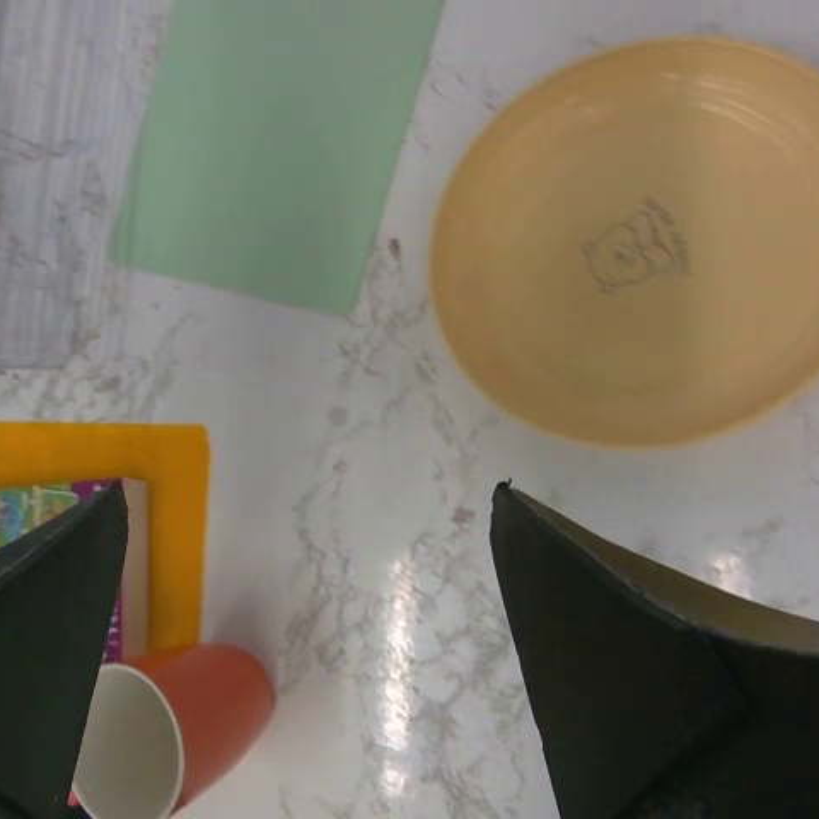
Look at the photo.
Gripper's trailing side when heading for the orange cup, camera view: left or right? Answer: right
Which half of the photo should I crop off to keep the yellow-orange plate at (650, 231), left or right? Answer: left
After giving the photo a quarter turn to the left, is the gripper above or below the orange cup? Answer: above
